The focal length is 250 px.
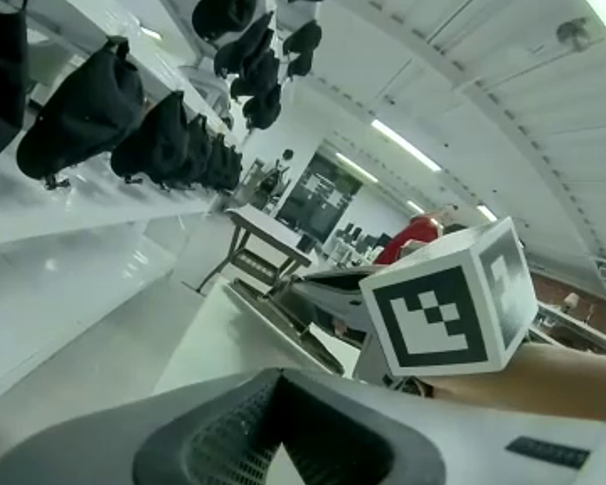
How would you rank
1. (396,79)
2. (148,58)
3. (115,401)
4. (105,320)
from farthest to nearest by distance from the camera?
(396,79)
(105,320)
(115,401)
(148,58)

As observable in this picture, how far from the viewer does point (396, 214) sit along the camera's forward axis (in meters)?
5.04

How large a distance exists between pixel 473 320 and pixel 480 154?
409.3 centimetres

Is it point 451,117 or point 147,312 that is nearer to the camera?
point 147,312

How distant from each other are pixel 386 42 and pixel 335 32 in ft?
2.14

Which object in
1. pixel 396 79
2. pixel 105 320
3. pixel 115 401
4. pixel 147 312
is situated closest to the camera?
pixel 115 401

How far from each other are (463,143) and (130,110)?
13.243 ft

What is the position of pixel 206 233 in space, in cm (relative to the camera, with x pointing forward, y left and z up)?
(298.9, 119.4, 11.8)

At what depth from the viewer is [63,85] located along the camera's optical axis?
0.780 ft

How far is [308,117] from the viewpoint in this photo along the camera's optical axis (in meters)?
4.34

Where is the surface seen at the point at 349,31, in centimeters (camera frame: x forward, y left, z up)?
(239.6, -56.9, 238.3)

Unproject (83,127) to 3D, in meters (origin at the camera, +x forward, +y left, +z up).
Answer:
(0.269, 0.310, 0.170)

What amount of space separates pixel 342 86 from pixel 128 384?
4.45 m

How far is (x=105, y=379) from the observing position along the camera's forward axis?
791 mm

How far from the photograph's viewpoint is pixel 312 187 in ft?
15.67

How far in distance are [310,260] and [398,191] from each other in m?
3.57

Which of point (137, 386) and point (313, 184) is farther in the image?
point (313, 184)

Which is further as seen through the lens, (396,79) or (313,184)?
(313,184)

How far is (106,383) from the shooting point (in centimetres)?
78.6

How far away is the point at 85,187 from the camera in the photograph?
0.54m

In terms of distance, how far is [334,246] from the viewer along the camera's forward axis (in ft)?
16.32

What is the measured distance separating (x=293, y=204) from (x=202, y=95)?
366.2cm

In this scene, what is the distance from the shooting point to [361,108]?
13.138ft
